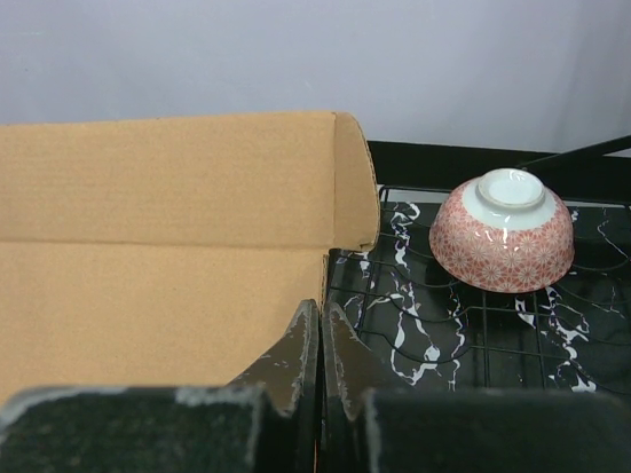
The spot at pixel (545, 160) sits 37.8 centimeters from the camera.
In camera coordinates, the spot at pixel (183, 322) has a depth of 19.9 centimeters.
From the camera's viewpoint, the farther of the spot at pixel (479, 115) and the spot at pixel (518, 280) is the spot at pixel (479, 115).
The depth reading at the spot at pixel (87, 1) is 40.3 centimeters.
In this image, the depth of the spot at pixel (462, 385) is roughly 31.6 centimeters.
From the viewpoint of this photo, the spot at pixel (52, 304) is 21.7 centimeters away.
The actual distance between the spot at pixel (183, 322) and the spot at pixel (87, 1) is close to 34.8 centimeters.
